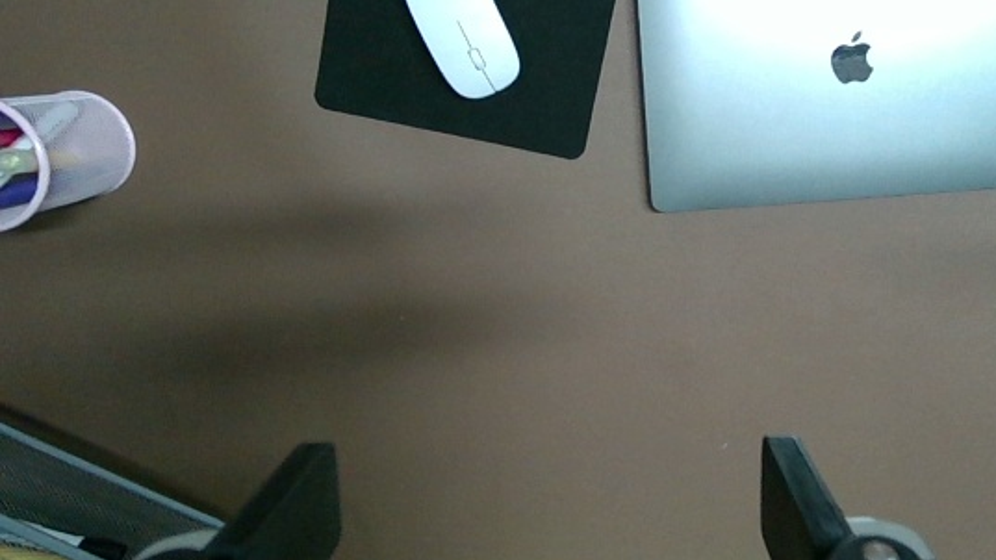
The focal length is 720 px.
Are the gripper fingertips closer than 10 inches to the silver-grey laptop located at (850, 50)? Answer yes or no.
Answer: no
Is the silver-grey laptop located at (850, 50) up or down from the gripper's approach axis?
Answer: up
